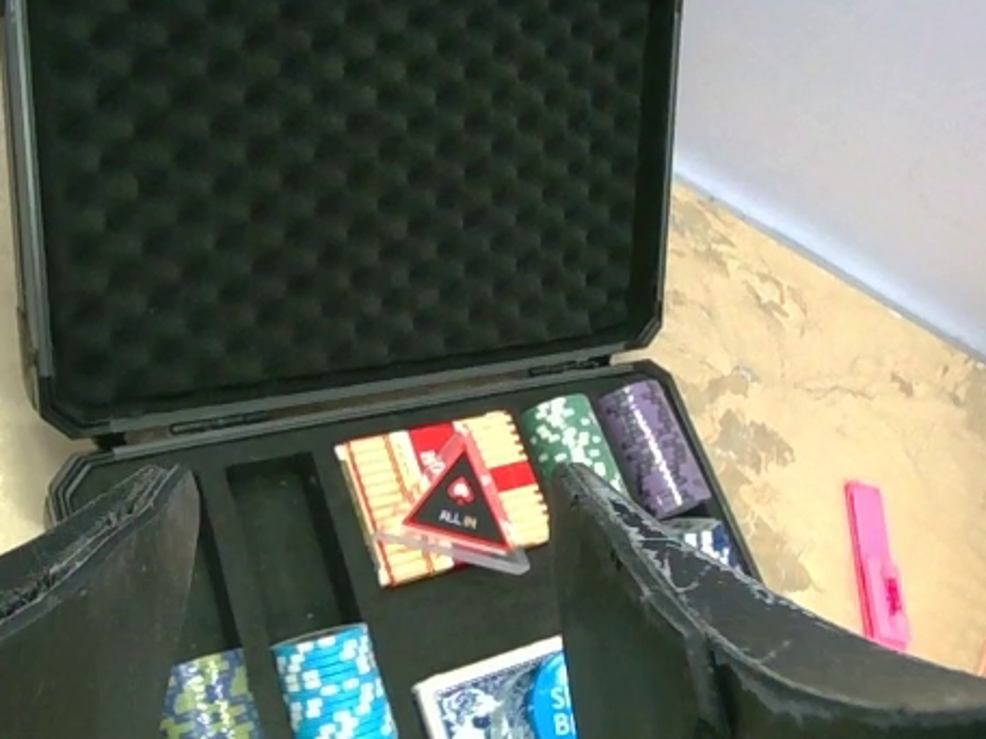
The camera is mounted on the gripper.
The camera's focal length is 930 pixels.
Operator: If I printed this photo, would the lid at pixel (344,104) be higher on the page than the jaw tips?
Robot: Yes.
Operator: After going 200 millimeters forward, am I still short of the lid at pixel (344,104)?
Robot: Yes.
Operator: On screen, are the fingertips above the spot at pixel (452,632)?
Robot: Yes.
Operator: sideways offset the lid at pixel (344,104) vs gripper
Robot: It's 26 millimeters to the left.
